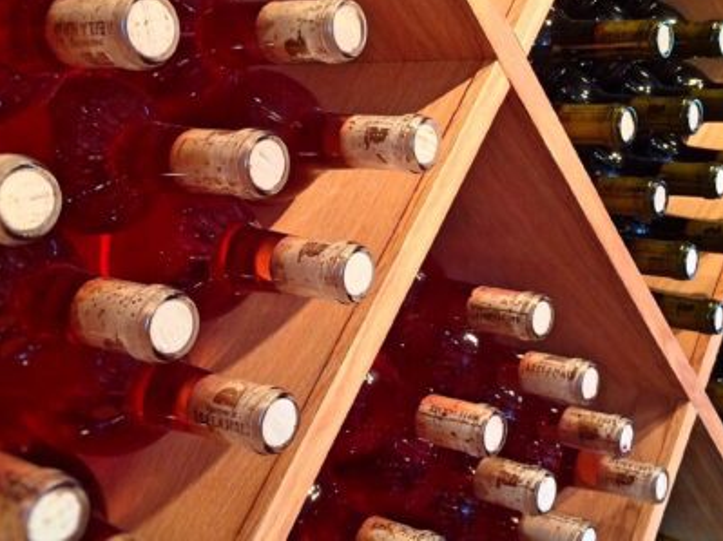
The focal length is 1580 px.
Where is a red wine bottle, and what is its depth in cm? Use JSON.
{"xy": [138, 152], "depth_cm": 71.2}
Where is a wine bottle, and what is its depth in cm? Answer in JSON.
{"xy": [127, 402], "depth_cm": 71.6}
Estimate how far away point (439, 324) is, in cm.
89.5
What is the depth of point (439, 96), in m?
0.789
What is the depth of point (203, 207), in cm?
74.9
